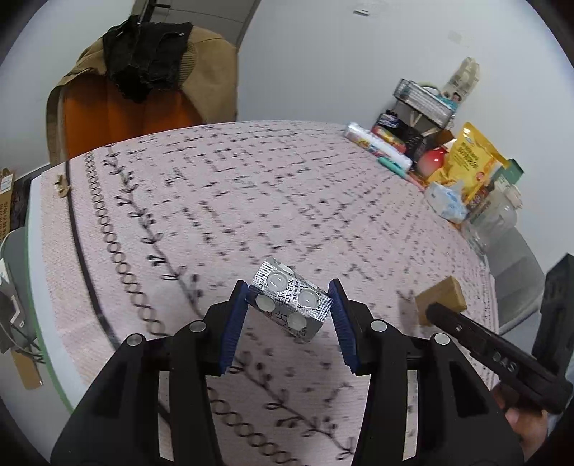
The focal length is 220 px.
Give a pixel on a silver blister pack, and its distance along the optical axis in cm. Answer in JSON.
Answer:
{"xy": [291, 305], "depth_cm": 10.2}

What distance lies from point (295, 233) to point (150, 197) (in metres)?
0.15

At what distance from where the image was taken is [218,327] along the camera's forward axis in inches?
3.07

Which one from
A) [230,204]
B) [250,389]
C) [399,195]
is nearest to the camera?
[250,389]

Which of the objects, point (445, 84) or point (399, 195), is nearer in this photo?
point (399, 195)

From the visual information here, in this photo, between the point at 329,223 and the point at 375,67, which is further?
the point at 375,67

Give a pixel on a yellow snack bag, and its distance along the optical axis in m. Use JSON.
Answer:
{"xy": [466, 161], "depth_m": 0.514}

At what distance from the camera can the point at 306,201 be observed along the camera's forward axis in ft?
0.87

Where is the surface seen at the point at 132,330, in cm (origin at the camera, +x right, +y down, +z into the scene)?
(-9.9, 6.5, 10.5)

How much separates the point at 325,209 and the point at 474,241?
516 mm

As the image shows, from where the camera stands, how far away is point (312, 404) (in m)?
0.12

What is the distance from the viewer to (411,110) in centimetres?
71.1

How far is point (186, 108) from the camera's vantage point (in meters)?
0.48

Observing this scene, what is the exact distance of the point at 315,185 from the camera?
30.1 cm

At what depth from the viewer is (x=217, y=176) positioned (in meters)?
0.24

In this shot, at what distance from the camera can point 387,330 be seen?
0.07 m

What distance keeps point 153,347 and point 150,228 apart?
4.77 inches

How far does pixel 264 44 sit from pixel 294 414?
1714 mm

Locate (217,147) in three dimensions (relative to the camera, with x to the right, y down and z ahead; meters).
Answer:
(-0.095, -0.113, 0.277)

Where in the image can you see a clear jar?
[492,222]
